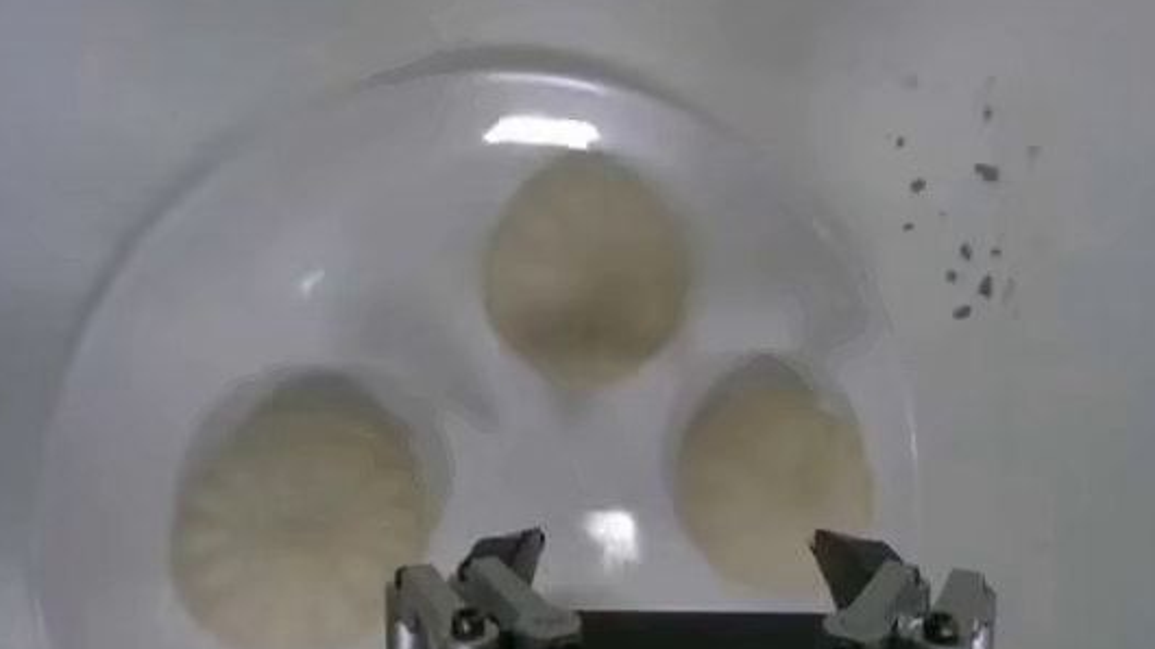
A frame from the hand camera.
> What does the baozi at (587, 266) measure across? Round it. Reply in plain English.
For the baozi at (587, 266), the width is 8 centimetres.
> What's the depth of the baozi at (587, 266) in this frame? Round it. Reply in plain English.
The range from the camera to the baozi at (587, 266) is 28 centimetres.
